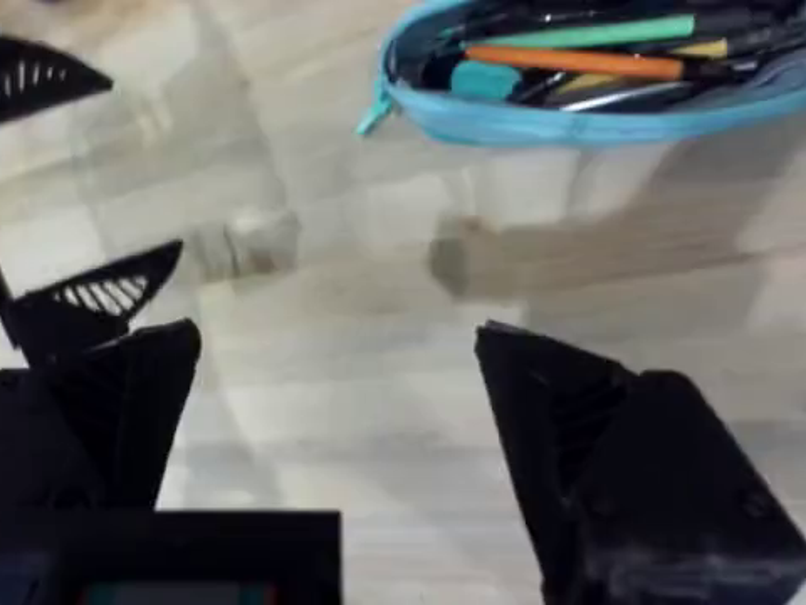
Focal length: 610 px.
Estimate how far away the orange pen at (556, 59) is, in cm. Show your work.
Actual size ~ 11.5 cm
Opposite edges: (465, 52), (686, 71)
Size in the image = sqrt((686 - 465)**2 + (71 - 52)**2) = 222 px
Depth = focal length * actual size / size in the image = 610 * 11.5 / 222 = 31.6 cm
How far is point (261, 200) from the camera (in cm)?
48.3
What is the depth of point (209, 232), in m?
0.51
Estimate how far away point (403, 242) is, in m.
0.44
